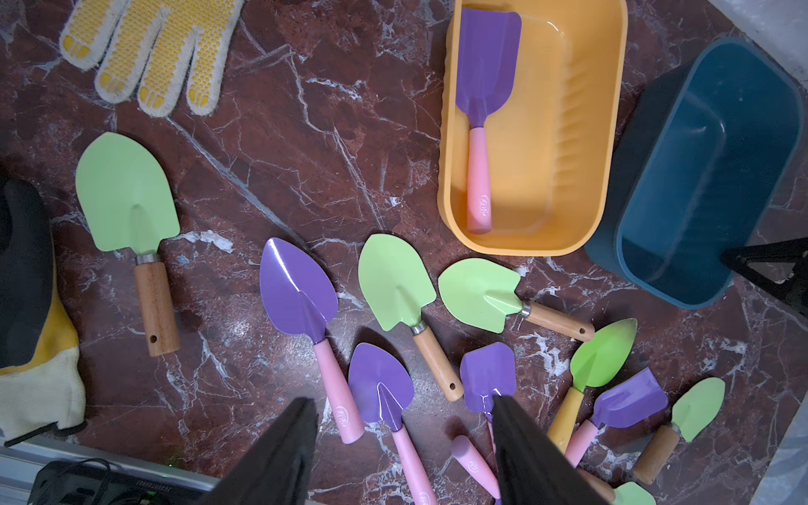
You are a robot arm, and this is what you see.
Query: As seen from the camera, a string stretched from the purple shovel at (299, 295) to the gripper would run in which direction, right or left?
Result: right
Query: Rotating the image by a full turn, which half holds the yellow tub at (551, 132), left or right?
Result: right
